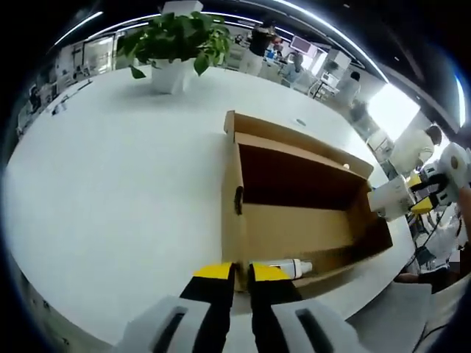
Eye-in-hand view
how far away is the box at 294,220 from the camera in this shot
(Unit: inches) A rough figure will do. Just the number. 10
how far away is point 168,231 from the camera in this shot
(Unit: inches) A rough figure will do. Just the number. 7
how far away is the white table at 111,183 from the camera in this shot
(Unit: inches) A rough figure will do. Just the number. 7
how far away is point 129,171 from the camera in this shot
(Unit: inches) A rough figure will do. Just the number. 8
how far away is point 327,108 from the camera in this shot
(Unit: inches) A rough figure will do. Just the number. 36
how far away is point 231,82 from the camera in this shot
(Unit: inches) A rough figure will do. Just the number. 23
